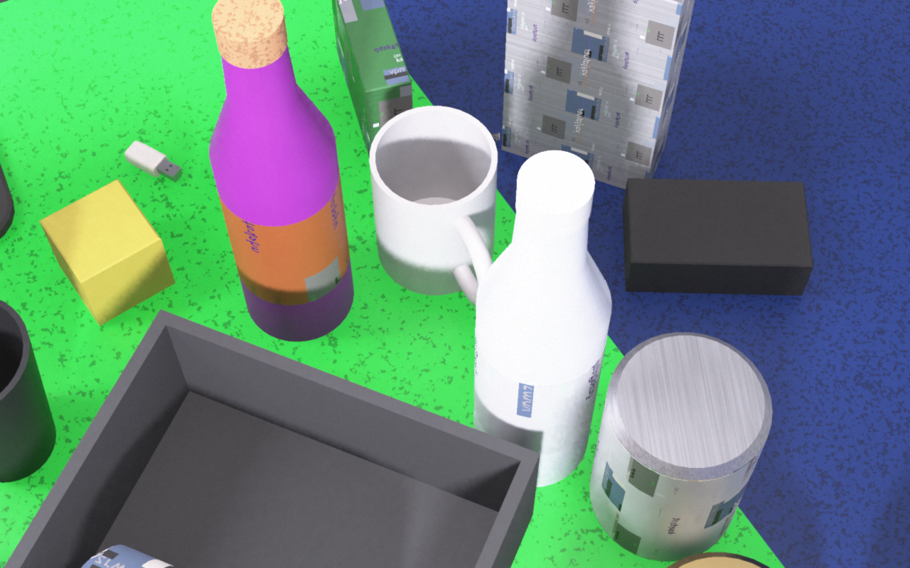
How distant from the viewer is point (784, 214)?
0.79 m

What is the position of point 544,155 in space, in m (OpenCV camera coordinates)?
(0.035, -0.051, 0.570)

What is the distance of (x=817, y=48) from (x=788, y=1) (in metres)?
0.04

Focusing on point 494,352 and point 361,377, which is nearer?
point 494,352

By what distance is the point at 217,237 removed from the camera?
82.5 cm

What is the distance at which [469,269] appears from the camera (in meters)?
0.79

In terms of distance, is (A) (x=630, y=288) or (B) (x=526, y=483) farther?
(A) (x=630, y=288)

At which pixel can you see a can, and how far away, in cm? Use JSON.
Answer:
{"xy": [677, 444], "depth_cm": 63.8}

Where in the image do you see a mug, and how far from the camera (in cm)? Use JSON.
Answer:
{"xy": [434, 175], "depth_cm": 81.4}

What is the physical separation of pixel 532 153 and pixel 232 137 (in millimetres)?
239

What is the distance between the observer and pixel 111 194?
78.2 centimetres

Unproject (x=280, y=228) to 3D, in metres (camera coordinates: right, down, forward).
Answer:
(-0.083, -0.026, 0.693)

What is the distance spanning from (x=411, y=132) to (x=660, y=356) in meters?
0.20

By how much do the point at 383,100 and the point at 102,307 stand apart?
0.622 feet

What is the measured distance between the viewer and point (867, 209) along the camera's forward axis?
83.4 cm

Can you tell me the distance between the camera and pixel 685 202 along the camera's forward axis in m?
0.80

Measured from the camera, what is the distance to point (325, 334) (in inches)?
31.14

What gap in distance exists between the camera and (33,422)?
712mm

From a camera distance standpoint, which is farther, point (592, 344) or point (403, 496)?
point (403, 496)
